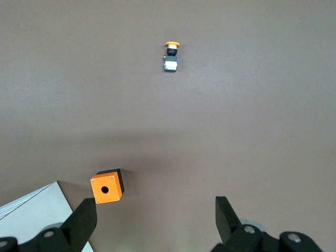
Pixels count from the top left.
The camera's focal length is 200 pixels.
width of the orange box at <107, 186> in scene:
8.6 centimetres
